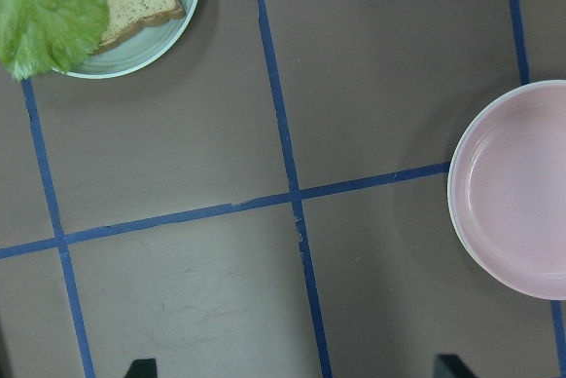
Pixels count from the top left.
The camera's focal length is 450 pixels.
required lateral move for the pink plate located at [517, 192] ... right
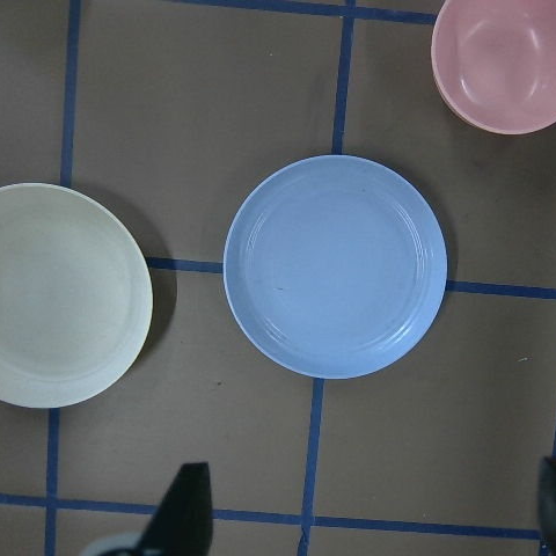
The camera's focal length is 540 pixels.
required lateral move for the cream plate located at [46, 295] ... left
